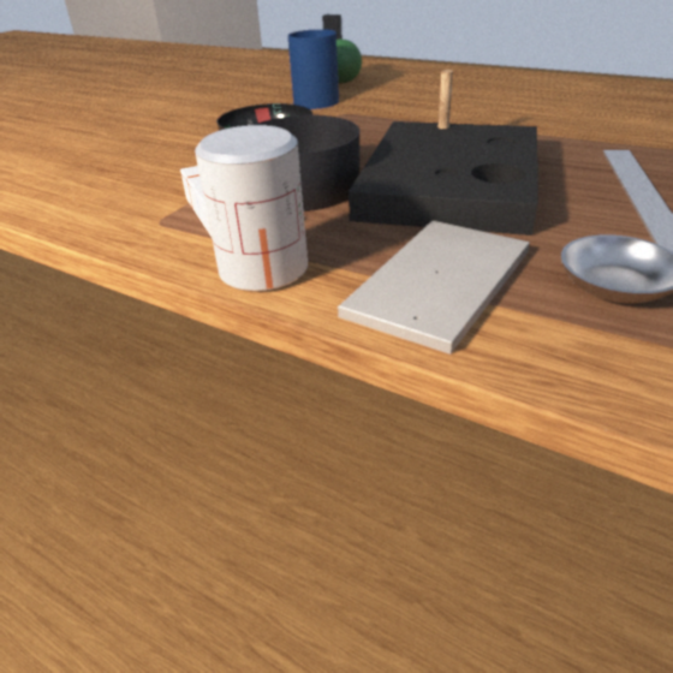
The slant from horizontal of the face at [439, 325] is 0 degrees.
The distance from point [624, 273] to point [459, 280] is 5 inches.
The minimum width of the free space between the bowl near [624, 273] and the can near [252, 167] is 8 inches.
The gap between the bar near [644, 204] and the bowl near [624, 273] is 1 inch.
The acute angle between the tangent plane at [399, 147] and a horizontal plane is 0 degrees.
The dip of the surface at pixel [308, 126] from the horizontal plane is 89 degrees.
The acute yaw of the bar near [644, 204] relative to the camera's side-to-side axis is 81 degrees.
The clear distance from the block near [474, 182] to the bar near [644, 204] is 3 inches.
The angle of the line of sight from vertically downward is 53 degrees.
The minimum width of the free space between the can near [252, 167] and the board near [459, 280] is 2 inches.
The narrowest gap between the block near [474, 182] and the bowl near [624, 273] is 2 inches.
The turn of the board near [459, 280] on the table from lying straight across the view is 57 degrees.
